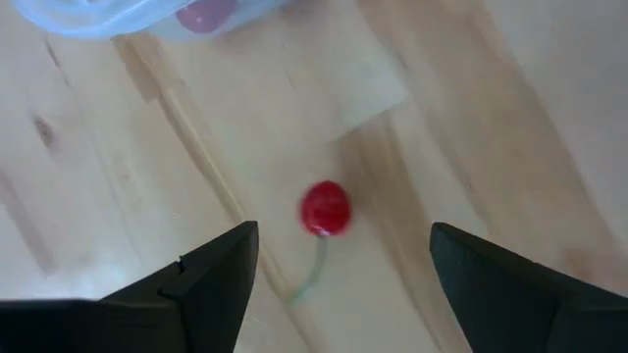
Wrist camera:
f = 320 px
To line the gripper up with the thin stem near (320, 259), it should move 0.9 centimeters to the left and 2.8 centimeters down.
